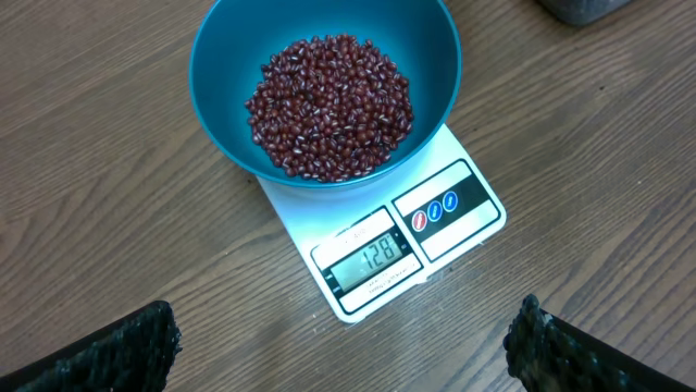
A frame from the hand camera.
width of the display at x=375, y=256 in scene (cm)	2
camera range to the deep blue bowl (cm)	26
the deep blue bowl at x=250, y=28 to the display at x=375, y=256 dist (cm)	19
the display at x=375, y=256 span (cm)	5
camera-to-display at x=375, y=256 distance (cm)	26
